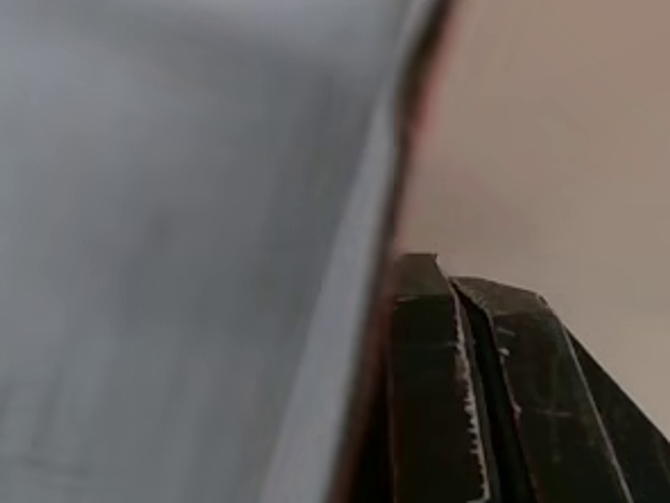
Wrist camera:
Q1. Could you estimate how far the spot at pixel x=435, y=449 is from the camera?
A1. about 6.4 centimeters

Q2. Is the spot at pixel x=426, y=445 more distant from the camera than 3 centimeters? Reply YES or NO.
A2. YES

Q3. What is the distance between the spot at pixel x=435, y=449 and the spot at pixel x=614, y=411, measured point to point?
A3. about 1.7 centimeters

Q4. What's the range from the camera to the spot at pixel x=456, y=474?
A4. about 6.3 centimeters

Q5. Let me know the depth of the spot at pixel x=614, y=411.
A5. about 7.2 centimeters

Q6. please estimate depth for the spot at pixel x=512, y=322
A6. about 7.9 centimeters

